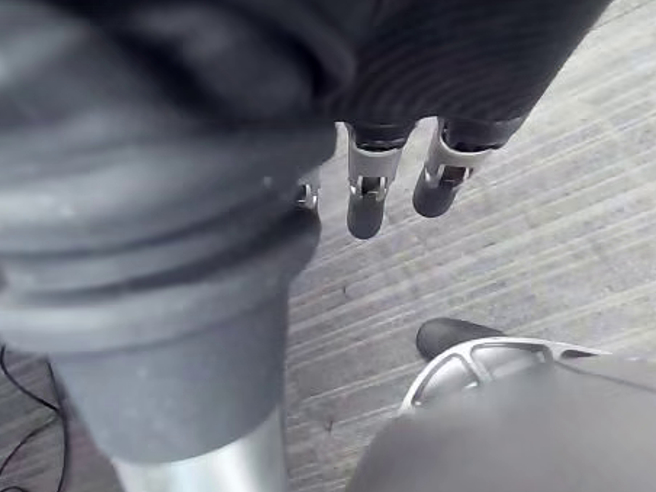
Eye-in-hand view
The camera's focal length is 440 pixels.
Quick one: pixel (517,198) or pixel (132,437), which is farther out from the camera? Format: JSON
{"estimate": "pixel (517,198)"}
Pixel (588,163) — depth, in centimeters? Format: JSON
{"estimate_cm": 59.9}
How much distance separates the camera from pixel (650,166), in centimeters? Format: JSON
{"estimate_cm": 58.1}
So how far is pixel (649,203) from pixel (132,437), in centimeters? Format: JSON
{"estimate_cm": 64.7}
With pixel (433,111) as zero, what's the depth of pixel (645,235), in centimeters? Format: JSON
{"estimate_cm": 44.3}
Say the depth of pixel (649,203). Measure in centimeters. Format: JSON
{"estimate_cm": 56.8}
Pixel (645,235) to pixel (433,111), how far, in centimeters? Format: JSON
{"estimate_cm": 55.3}
